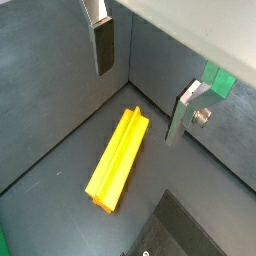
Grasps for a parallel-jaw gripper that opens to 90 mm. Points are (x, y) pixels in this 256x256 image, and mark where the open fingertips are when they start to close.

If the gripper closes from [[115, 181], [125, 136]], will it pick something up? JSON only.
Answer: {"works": false, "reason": "too_narrow"}

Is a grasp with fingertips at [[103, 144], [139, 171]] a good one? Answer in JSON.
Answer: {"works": true}

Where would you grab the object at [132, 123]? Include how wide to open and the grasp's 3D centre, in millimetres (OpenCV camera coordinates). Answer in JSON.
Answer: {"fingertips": [[103, 147], [138, 168]], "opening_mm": 75, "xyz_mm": [-8, 40, 295]}

